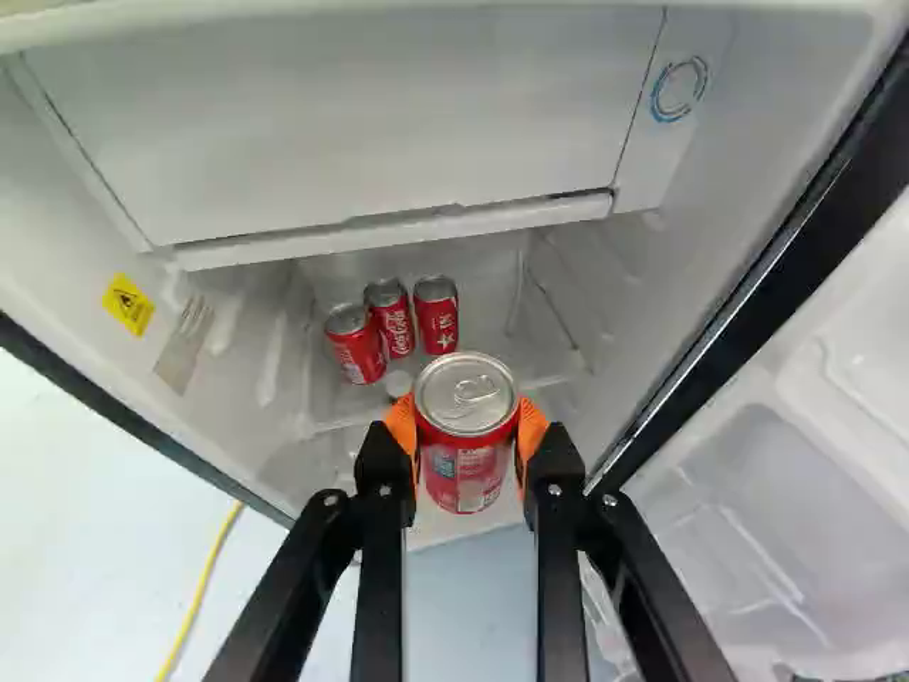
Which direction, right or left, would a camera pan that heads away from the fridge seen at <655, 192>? left
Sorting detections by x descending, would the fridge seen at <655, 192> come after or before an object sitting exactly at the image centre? before
